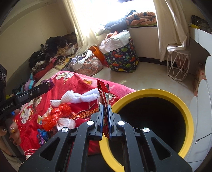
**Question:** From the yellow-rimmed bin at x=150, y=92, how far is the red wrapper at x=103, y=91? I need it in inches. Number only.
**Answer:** 7.1

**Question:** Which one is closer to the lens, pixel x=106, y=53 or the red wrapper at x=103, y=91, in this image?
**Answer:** red wrapper at x=103, y=91

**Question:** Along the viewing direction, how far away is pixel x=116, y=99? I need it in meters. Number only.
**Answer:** 0.296

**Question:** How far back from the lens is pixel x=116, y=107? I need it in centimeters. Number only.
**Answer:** 24.1

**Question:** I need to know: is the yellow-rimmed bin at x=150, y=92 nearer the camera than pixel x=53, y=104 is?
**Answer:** Yep.

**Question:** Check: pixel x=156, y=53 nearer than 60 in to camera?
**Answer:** Yep.

